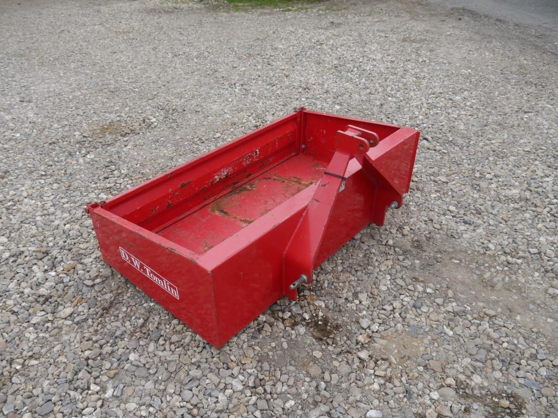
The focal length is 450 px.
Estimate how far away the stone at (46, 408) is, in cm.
153.4
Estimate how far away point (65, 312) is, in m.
1.86
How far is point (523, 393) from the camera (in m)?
1.58
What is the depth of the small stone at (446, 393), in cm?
156.2
